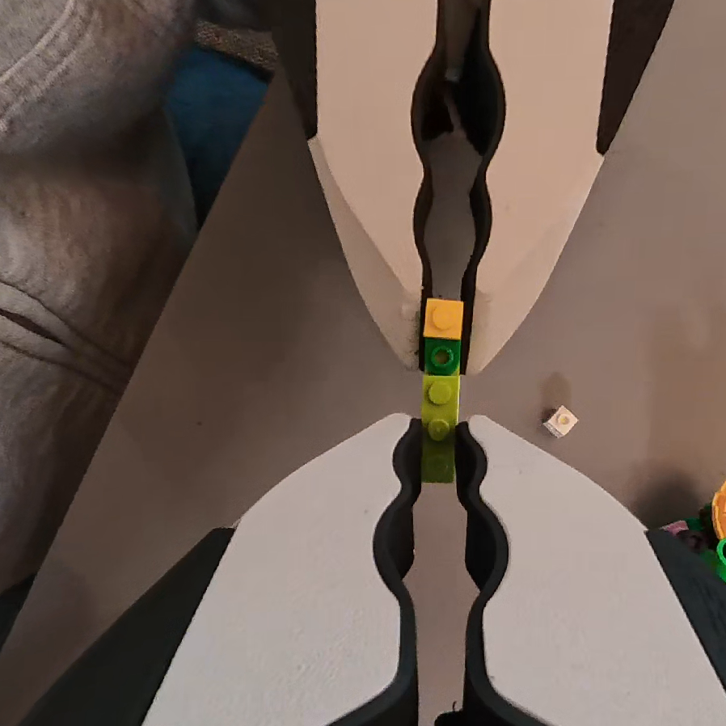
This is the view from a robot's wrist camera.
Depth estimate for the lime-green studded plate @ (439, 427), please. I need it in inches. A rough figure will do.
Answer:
5
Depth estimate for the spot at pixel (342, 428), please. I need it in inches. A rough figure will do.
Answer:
9
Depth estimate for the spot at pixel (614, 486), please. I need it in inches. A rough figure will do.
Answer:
9
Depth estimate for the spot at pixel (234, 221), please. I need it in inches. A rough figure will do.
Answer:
10
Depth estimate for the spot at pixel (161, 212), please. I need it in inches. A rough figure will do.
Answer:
12
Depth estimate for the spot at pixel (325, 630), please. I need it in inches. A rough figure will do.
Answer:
3
